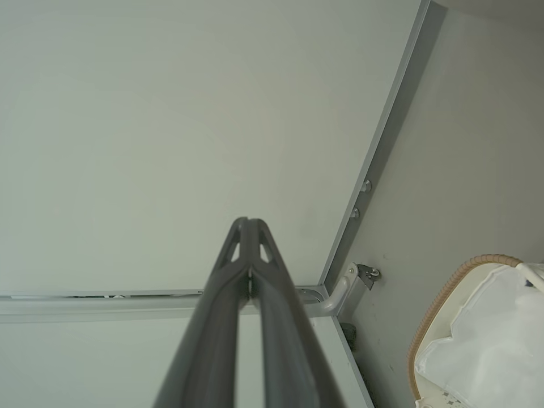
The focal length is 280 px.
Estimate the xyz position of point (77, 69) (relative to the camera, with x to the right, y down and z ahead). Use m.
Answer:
(-0.375, -0.262, 0.490)

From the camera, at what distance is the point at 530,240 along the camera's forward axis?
449mm

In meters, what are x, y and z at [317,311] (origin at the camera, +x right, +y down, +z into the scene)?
(0.137, 0.328, 0.863)

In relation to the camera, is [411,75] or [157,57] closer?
[157,57]

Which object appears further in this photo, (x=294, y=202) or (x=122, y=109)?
(x=294, y=202)

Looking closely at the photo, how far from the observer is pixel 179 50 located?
517 mm

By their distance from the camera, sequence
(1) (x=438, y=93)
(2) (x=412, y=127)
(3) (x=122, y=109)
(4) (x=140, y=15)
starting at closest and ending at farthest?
(4) (x=140, y=15) → (3) (x=122, y=109) → (1) (x=438, y=93) → (2) (x=412, y=127)

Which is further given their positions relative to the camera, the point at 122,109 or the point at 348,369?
the point at 348,369

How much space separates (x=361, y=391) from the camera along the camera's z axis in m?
0.712

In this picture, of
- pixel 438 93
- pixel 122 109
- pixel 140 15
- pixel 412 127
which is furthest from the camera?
pixel 412 127

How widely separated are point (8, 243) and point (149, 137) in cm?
50.2

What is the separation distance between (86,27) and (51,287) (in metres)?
0.739

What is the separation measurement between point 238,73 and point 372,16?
11.10 inches

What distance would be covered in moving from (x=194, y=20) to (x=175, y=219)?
464mm

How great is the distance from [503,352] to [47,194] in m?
0.921

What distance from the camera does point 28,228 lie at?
64.0cm

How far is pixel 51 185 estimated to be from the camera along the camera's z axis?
59.4 centimetres

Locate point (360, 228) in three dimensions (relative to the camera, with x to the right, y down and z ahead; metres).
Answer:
(0.271, 0.077, 0.898)

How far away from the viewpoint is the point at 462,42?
1.850ft

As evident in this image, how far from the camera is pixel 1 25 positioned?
0.420m

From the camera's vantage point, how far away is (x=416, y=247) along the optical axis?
0.673 metres

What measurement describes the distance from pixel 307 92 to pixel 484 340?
53.6 cm

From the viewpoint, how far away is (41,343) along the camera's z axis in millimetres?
629
